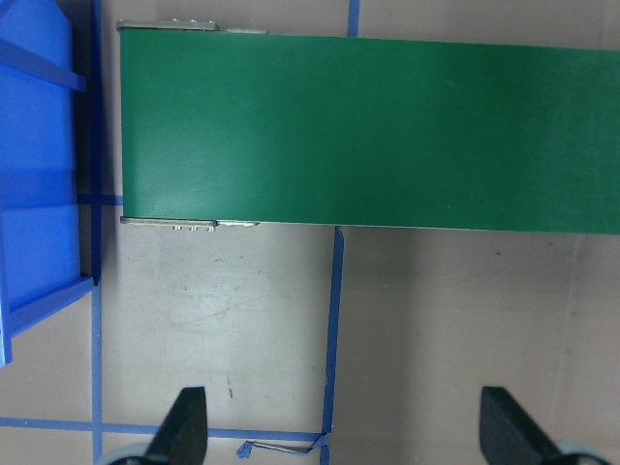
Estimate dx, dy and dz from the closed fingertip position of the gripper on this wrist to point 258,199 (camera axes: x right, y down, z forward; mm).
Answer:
(-57, -87, 211)

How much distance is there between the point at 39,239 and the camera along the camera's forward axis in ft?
1.22

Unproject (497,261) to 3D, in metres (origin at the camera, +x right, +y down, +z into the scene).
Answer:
(0.186, 0.027, 0.452)

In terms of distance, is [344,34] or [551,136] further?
[344,34]

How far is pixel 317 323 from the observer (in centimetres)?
45.8

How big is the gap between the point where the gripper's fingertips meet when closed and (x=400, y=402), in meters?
0.34

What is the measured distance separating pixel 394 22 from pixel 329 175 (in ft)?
0.56

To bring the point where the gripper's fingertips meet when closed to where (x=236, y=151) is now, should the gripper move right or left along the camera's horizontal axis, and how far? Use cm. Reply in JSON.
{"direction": "left", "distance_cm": 7.4}

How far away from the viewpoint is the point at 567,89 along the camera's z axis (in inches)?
14.31

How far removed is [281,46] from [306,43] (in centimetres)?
2.0

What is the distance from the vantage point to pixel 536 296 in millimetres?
458

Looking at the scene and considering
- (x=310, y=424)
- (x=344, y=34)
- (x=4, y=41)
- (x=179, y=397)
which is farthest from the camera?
(x=310, y=424)

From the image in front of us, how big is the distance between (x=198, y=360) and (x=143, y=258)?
0.389 ft

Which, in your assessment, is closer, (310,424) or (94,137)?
(94,137)

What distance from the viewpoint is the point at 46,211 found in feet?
1.25

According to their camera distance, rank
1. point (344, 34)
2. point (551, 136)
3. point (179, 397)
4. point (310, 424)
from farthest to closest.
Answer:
1. point (310, 424)
2. point (344, 34)
3. point (551, 136)
4. point (179, 397)

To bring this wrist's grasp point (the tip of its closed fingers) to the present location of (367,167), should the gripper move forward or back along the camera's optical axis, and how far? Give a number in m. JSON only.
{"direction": "forward", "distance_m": 0.209}

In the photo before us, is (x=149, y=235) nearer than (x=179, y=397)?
No

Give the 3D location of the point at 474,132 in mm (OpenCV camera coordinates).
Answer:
(132, -84, 367)

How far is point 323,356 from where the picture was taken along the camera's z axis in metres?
0.46

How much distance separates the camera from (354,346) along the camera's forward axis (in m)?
0.46

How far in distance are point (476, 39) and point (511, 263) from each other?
220 mm

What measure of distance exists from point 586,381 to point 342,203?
334 millimetres

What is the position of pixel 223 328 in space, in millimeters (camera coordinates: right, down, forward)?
(-91, 96, 458)

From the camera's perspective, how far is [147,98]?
359mm

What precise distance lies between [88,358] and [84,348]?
1.2 centimetres

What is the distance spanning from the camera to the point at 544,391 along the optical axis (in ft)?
1.55
